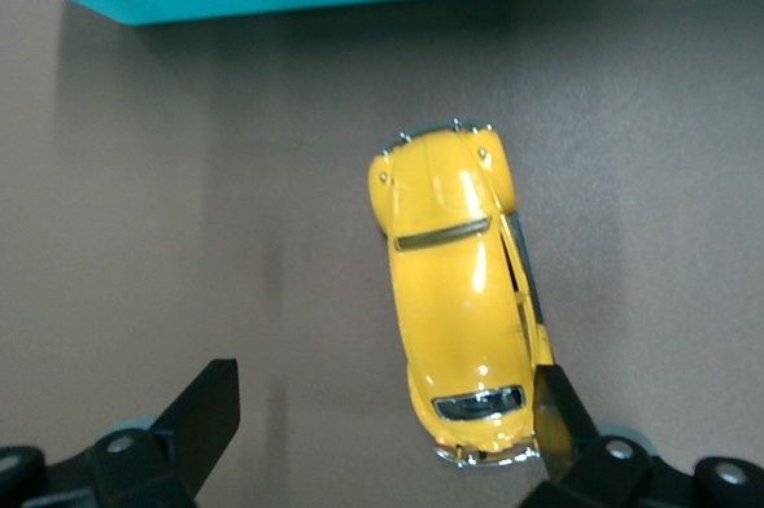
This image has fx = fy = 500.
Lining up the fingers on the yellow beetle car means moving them 3 cm right and 2 cm up.
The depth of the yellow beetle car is 15 cm.
